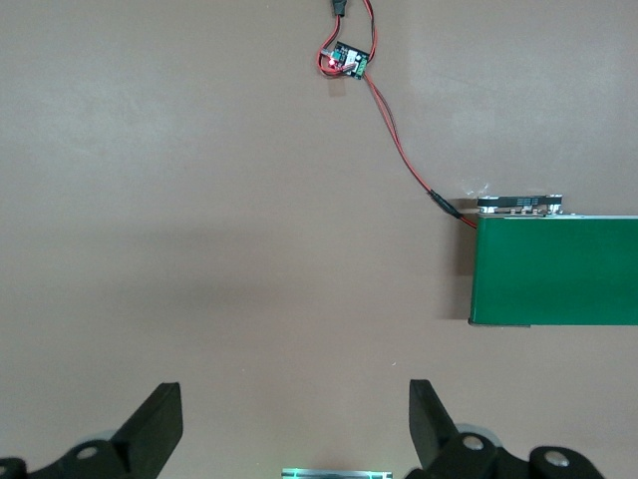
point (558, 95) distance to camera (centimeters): 53
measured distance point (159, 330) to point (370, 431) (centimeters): 40
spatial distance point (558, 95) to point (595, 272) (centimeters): 25
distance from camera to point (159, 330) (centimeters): 64
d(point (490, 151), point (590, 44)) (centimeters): 18
